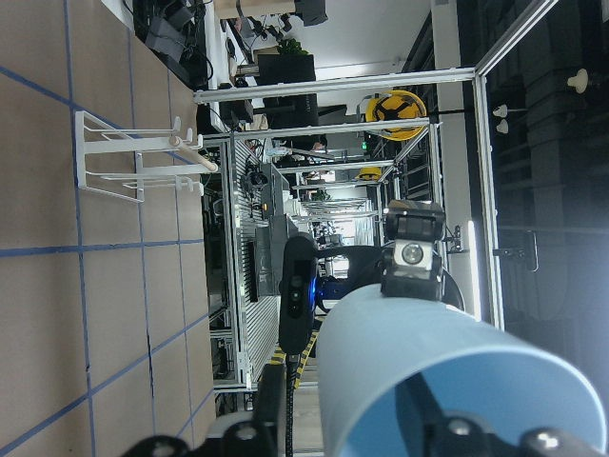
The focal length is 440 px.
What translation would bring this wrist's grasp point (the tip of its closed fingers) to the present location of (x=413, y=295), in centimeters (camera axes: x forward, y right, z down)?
(3.0, 3.3, -2.9)

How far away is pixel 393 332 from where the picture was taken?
5.92 inches

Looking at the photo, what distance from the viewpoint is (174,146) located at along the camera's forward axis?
729 millimetres

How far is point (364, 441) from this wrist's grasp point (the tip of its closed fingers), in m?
0.04

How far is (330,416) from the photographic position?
0.14 m

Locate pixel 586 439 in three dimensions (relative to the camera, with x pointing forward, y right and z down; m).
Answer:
(0.146, 0.093, 0.069)

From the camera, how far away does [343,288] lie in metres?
0.33

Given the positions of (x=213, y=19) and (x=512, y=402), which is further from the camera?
(x=213, y=19)

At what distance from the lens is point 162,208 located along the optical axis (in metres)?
1.10

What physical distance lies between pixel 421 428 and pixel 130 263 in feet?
2.87

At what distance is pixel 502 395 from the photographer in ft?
0.56

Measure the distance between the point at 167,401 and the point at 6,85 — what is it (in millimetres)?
765

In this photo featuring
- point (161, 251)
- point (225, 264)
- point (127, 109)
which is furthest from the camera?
point (225, 264)

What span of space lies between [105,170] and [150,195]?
0.21 m

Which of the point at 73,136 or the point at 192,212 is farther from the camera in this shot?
the point at 192,212

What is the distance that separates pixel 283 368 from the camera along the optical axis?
151mm

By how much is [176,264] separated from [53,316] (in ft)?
1.73

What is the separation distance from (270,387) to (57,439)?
2.151ft

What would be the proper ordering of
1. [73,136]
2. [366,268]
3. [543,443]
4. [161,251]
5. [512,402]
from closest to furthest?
[543,443] → [512,402] → [366,268] → [73,136] → [161,251]

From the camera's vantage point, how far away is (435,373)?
0.624 feet

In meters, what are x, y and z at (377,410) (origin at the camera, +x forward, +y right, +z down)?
(0.184, 0.029, 0.075)

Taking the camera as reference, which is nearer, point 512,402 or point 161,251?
point 512,402

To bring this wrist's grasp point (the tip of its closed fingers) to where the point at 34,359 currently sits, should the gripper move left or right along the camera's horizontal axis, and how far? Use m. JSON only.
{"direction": "left", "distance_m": 0.383}

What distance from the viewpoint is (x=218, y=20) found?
218.0 centimetres

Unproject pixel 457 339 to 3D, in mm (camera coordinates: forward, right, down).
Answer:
(135, 46, 33)

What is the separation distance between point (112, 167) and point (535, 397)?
2.804 feet

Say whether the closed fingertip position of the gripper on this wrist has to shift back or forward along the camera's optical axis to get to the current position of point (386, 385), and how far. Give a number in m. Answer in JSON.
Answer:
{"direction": "back", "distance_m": 0.037}
